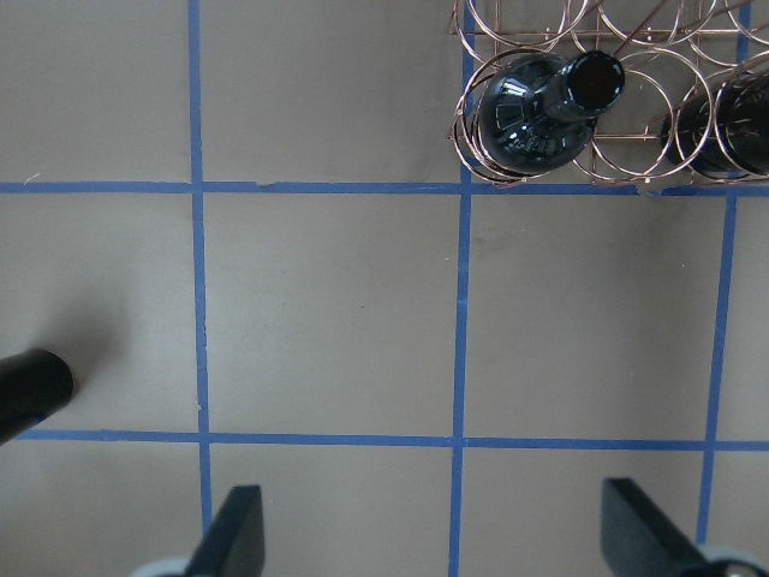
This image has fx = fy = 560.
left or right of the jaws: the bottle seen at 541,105 right
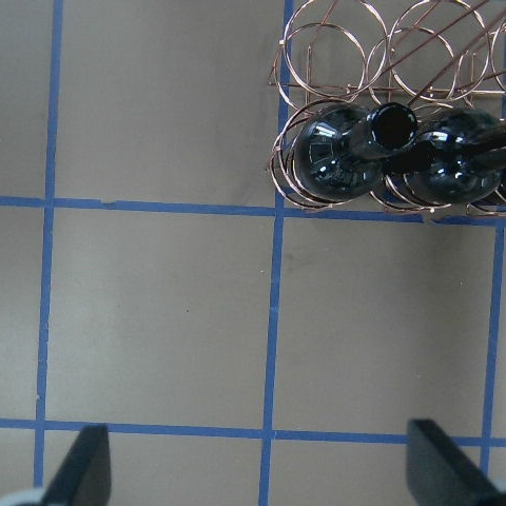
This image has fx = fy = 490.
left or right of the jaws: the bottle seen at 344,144 right
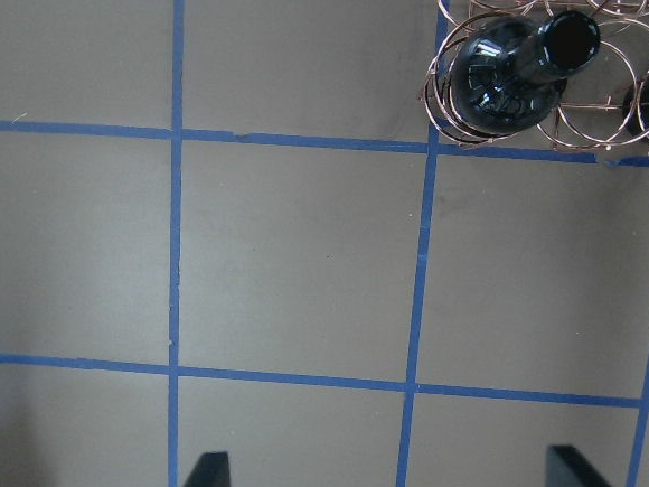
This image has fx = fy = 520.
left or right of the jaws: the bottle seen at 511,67 right
